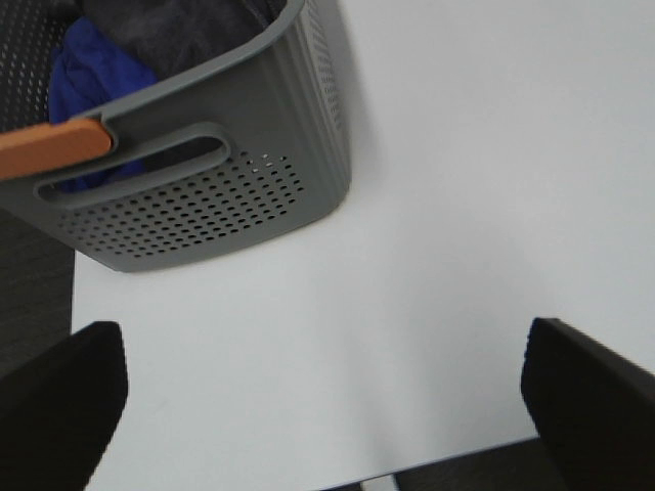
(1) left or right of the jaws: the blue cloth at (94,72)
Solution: Left
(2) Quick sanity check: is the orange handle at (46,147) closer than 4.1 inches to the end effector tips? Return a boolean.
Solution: False
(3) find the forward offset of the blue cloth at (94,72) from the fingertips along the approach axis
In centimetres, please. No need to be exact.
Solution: Approx. 35 centimetres
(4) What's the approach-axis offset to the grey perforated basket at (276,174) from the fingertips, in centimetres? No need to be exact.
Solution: Approx. 24 centimetres
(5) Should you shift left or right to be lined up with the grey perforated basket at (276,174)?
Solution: Left
